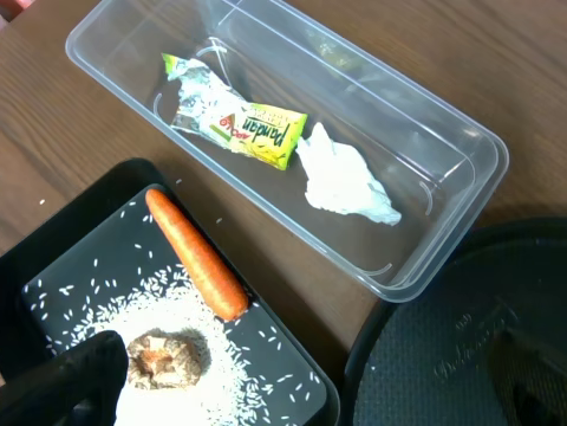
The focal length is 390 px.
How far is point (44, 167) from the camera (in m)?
0.376
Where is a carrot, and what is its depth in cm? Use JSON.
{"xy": [214, 279], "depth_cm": 31.1}
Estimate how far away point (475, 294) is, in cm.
31.4
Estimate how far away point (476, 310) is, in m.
0.311
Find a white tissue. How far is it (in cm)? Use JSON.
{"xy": [345, 191], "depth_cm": 31.5}
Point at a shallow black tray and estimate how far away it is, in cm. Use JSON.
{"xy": [12, 329], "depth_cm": 32.5}
